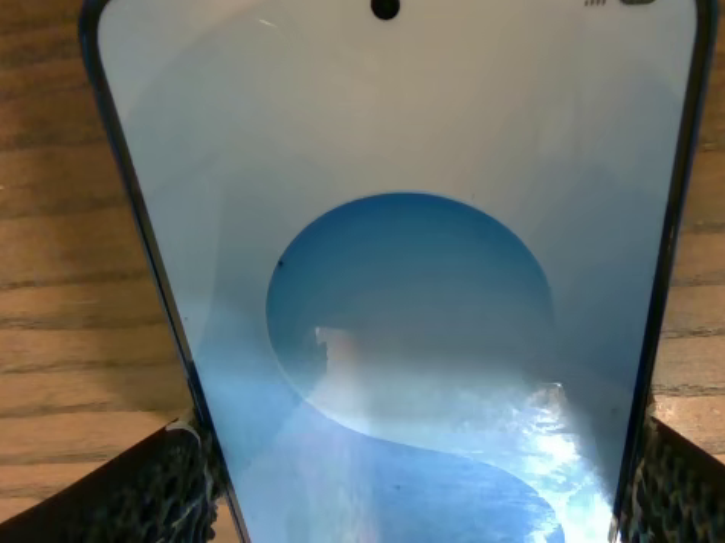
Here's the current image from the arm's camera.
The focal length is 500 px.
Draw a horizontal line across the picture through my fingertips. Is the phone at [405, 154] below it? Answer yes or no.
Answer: No
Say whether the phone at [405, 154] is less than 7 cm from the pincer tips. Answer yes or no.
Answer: Yes
